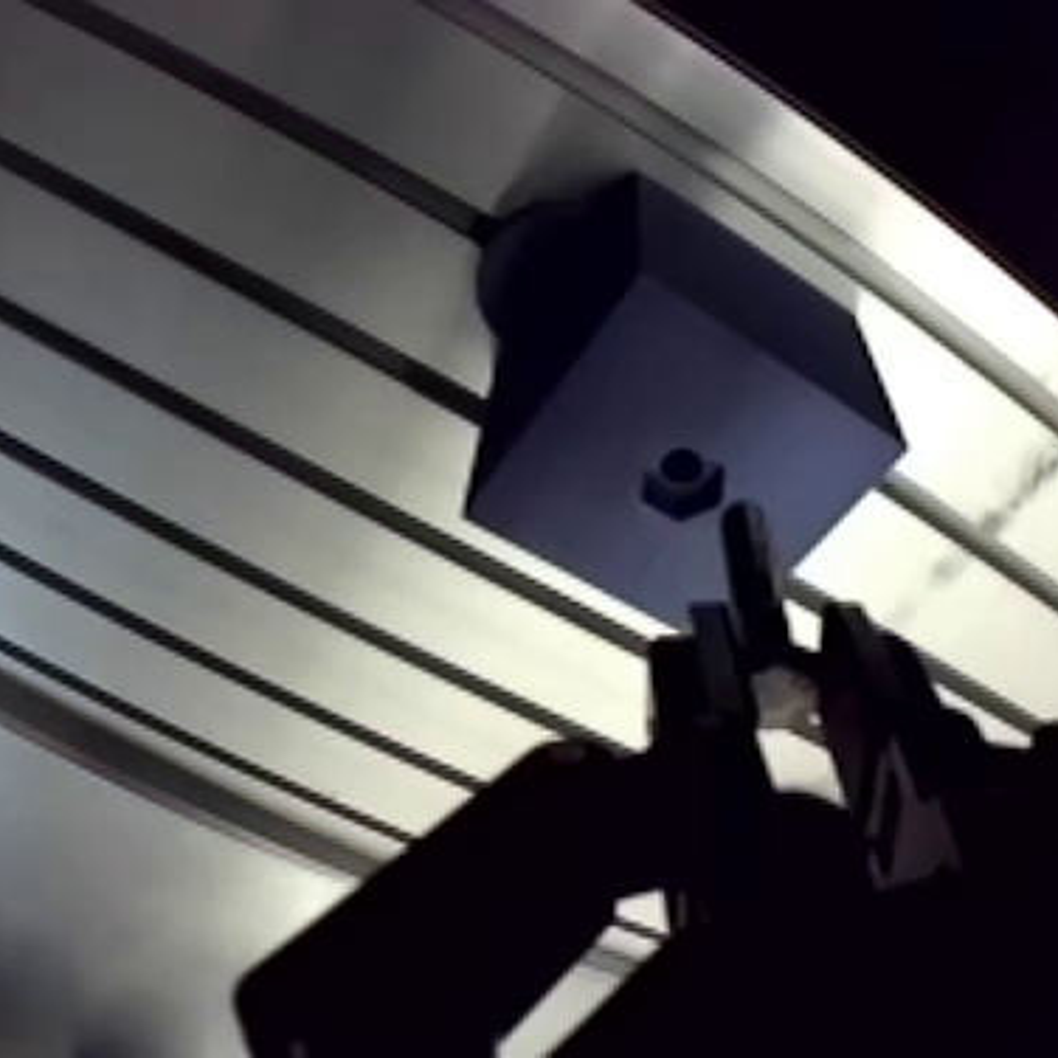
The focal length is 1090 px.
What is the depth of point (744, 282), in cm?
25.1
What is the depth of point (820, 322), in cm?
26.3
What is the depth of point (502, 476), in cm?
24.5
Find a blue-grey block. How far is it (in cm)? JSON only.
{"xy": [679, 353], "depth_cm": 22.5}
